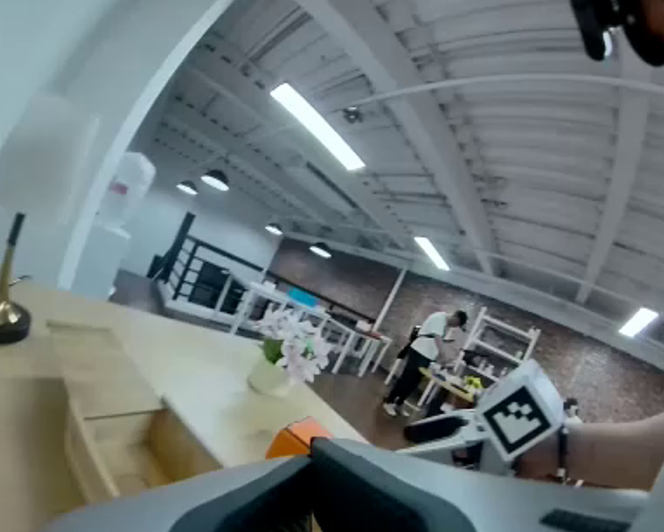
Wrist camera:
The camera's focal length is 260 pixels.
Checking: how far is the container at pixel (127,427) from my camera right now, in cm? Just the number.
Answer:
20.3
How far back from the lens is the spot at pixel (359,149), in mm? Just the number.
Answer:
3400
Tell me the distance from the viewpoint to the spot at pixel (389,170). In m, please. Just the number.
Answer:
3.530
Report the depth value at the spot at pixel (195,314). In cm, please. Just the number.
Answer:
320.1
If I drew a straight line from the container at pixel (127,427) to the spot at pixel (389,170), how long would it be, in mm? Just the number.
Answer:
3773
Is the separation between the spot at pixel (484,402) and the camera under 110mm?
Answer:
no
